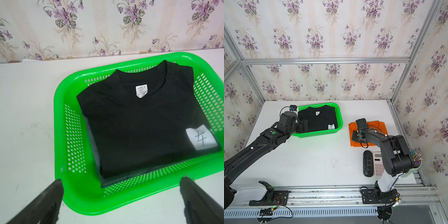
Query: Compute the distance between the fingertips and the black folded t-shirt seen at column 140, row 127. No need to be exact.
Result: 20 cm
